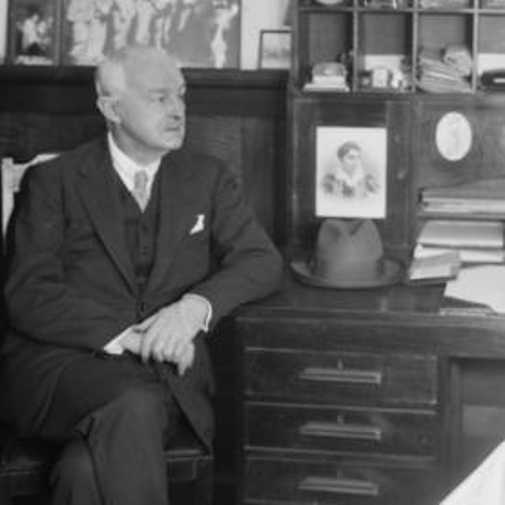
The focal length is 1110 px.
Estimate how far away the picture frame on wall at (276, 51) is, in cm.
403.9
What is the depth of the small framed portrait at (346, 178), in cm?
371.7
